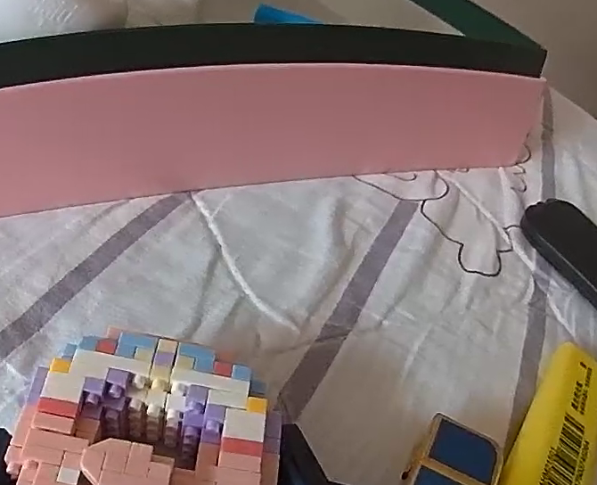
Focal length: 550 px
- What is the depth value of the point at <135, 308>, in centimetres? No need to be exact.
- 14 centimetres or so.
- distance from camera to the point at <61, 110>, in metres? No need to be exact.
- Around 0.15 metres.
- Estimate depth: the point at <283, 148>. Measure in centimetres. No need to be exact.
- 19 centimetres, roughly.
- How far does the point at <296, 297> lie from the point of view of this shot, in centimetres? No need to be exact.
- Around 15 centimetres.
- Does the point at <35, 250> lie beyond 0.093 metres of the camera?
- Yes
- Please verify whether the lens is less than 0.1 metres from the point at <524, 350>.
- No
